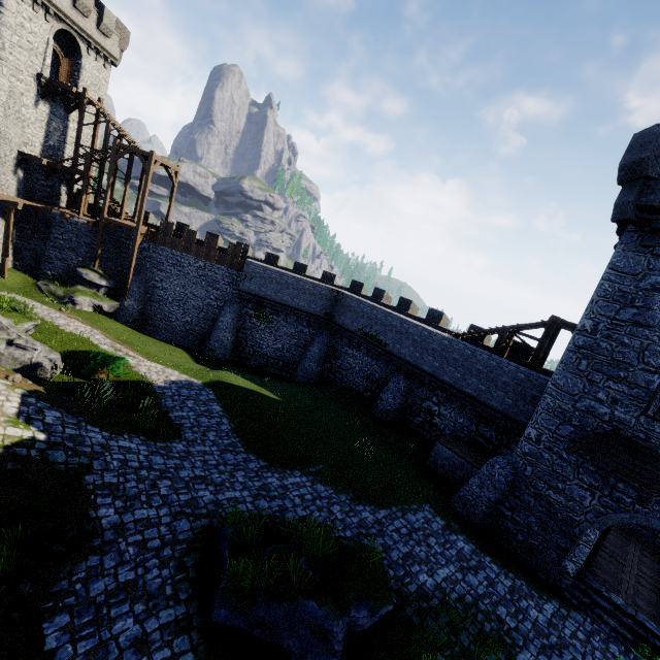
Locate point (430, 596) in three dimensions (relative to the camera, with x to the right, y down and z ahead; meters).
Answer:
(3.22, 8.53, 10.55)

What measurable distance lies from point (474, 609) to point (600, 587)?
6080 millimetres

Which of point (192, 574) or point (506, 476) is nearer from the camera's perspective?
point (192, 574)

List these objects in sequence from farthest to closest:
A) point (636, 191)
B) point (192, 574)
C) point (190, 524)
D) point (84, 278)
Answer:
point (84, 278) > point (636, 191) > point (190, 524) > point (192, 574)

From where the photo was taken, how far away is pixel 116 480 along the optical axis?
984cm

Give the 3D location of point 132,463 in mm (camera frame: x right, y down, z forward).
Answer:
(-6363, 4303, 10633)

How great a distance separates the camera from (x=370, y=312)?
974 inches

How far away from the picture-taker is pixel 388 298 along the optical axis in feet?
98.2

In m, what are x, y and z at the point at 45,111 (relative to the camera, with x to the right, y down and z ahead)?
(-22.98, -17.64, 26.69)

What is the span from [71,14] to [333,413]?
36.5 metres

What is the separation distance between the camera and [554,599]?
12023mm

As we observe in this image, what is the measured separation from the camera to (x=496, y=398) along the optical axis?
18.0 meters

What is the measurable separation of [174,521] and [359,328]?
18.1 meters

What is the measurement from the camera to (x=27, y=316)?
48.4ft

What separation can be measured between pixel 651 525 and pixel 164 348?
28790mm

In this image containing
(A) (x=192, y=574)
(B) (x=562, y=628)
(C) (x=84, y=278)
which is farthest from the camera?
(C) (x=84, y=278)

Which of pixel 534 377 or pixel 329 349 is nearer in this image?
pixel 534 377

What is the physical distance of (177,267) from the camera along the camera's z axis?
28.3 metres

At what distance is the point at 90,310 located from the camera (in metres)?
26.8

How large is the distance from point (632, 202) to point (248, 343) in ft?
84.8

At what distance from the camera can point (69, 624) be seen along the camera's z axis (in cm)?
692

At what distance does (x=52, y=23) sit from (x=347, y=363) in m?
34.4

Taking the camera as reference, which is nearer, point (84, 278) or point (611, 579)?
point (611, 579)
